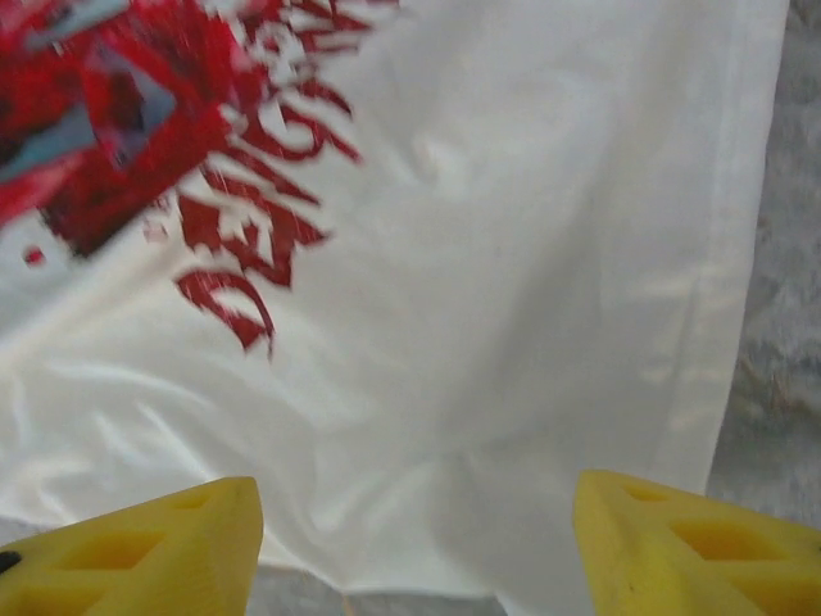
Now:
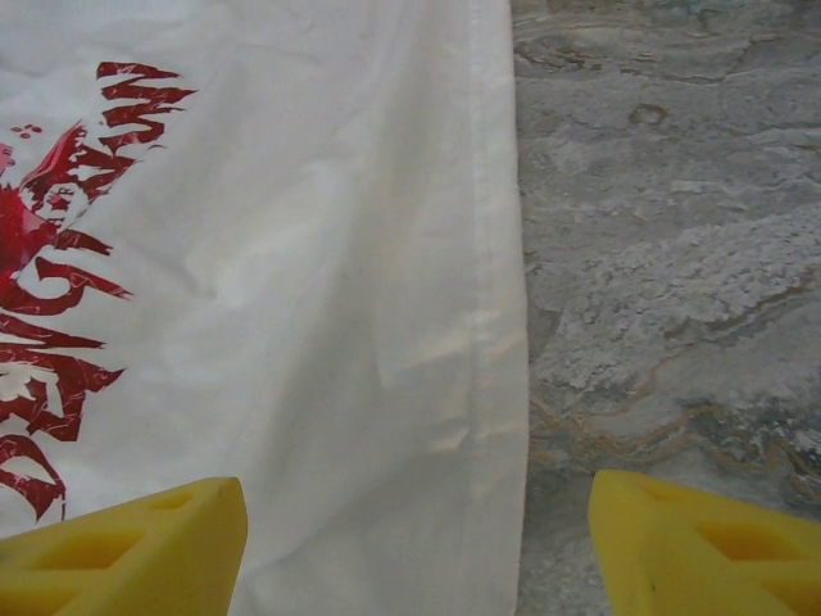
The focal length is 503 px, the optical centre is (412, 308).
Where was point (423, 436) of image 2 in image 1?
[632, 364]
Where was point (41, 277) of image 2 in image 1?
[286, 121]
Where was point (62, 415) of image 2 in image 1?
[271, 260]
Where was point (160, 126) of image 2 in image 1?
out of view
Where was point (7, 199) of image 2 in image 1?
[215, 29]
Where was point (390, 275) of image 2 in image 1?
[620, 207]
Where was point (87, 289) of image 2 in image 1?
[326, 144]
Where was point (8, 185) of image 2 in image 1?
[216, 14]
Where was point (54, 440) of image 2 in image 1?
[267, 281]
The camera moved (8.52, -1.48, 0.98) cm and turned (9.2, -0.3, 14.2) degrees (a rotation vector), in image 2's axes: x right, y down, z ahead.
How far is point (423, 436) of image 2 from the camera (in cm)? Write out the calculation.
Match in image 1: (632, 364)
Lens distortion: small
Corrected for the turn = (632, 364) rotated by (-9.2, 0.3, -14.2) degrees = (657, 389)
Parallax in x = 657 − 423 = 234 px
Pixels from centre = 657 − 412 = 245 px
Depth = (focal length × move right − pixels from centre × move ahead) / parallax = (503 × 8.52 − 245 × 0.98) / 234 = (4285.56 − 240.1) / 234 = 4045.46 / 234 = 17.3 cm
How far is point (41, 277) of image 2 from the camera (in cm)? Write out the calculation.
Match in image 1: (286, 121)
Lens distortion: small
Corrected for the turn = (286, 121) rotated by (-9.2, 0.3, -14.2) degrees = (263, 242)
Parallax in x = 263 − 41 = 222 px
Pixels from centre = 263 − 412 = -149 px
Depth = (focal length × move right − pixels from centre × move ahead) / parallax = (503 × 8.52 − (-149) × 0.98) / 222 = (4285.56 − (-146.02)) / 222 = 4431.58 / 222 = 20.0 cm
